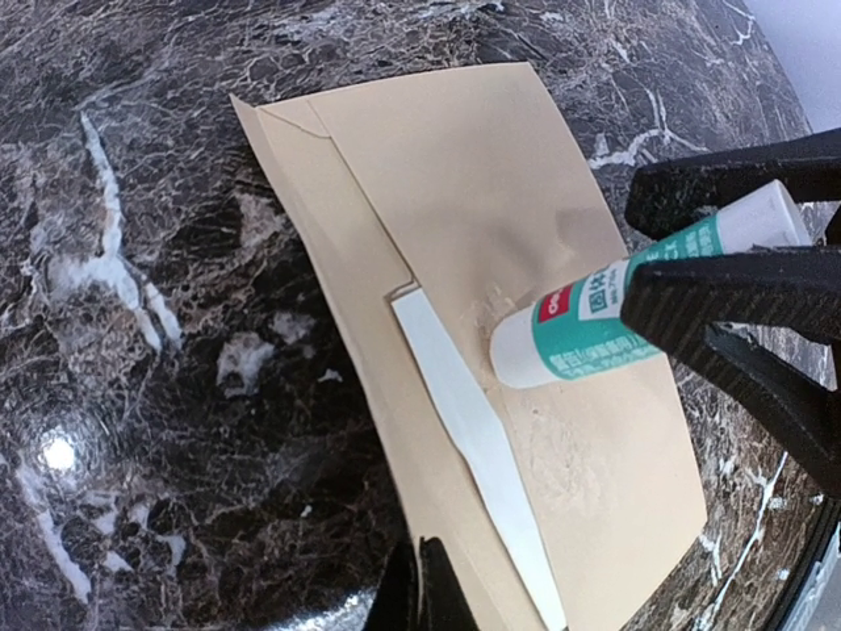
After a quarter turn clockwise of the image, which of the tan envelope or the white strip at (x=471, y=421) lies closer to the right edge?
the tan envelope
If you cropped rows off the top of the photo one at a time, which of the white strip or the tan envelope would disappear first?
the tan envelope
